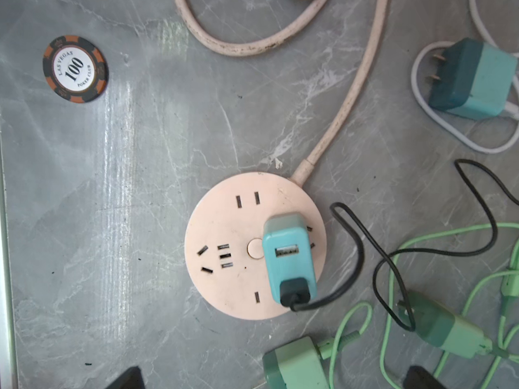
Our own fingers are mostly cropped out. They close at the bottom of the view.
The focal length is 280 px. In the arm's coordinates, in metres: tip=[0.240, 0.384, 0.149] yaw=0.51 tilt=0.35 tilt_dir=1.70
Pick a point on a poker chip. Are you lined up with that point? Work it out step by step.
Poker chip: pixel (75, 68)
Going straight down, the gripper lands at: (257, 278)
Offset right in the image ≈ -0.122 m
Offset up in the image ≈ 0.135 m
Image right, in the arm's axes = (cos(yaw), sin(yaw)) = (cos(0.51), sin(0.51)) = (0.873, 0.488)
Image up, in the arm's axes = (-sin(yaw), cos(yaw)) = (-0.488, 0.873)
Move = offset right × image right + offset up × image up = -0.122 × (0.873, 0.488) + 0.135 × (-0.488, 0.873) = (-0.172, 0.058) m
New position = tip + move = (0.240, 0.384) + (-0.172, 0.058) = (0.068, 0.442) m
Length of the move = √((-0.172)² + 0.058²) = 0.182 m
Lined up (within 0.02 m)? 0.182 ≥ 0.02, so no
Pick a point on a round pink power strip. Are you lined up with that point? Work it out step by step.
Round pink power strip: pixel (230, 249)
Going straight down, the gripper lands at: (257, 278)
Offset right in the image ≈ -0.019 m
Offset up in the image ≈ 0.021 m
Image right, in the arm's axes = (cos(yaw), sin(yaw)) = (cos(0.51), sin(0.51)) = (0.873, 0.488)
Image up, in the arm's axes = (-sin(yaw), cos(yaw)) = (-0.488, 0.873)
Move = offset right × image right + offset up × image up = -0.019 × (0.873, 0.488) + 0.021 × (-0.488, 0.873) = (-0.027, 0.009) m
New position = tip + move = (0.240, 0.384) + (-0.027, 0.009) = (0.213, 0.393) m
Length of the move = √((-0.027)² + 0.009²) = 0.028 m
Lined up (within 0.02 m)? 0.028 ≥ 0.02, so no
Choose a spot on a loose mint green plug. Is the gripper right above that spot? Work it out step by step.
Loose mint green plug: pixel (297, 378)
Going straight down, the gripper lands at: (257, 278)
Offset right in the image ≈ 0.030 m
Offset up in the image ≈ -0.079 m
Image right, in the arm's axes = (cos(yaw), sin(yaw)) = (cos(0.51), sin(0.51)) = (0.873, 0.488)
Image up, in the arm's axes = (-sin(yaw), cos(yaw)) = (-0.488, 0.873)
Move = offset right × image right + offset up × image up = 0.030 × (0.873, 0.488) + (-0.079) × (-0.488, 0.873) = (0.065, -0.054) m
New position = tip + move = (0.240, 0.384) + (0.065, -0.054) = (0.305, 0.330) m
Length of the move = √(0.065² + (-0.054)²) = 0.085 m
Lined up (within 0.02 m)? 0.085 ≥ 0.02, so no
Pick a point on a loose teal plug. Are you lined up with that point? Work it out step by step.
Loose teal plug: pixel (474, 82)
Going straight down, the gripper lands at: (257, 278)
Offset right in the image ≈ 0.152 m
Offset up in the image ≈ 0.129 m
Image right, in the arm's axes = (cos(yaw), sin(yaw)) = (cos(0.51), sin(0.51)) = (0.873, 0.488)
Image up, in the arm's axes = (-sin(yaw), cos(yaw)) = (-0.488, 0.873)
Move = offset right × image right + offset up × image up = 0.152 × (0.873, 0.488) + 0.129 × (-0.488, 0.873) = (0.070, 0.187) m
New position = tip + move = (0.240, 0.384) + (0.070, 0.187) = (0.310, 0.571) m
Length of the move = √(0.070² + 0.187²) = 0.200 m
Lined up (within 0.02 m)? 0.200 ≥ 0.02, so no
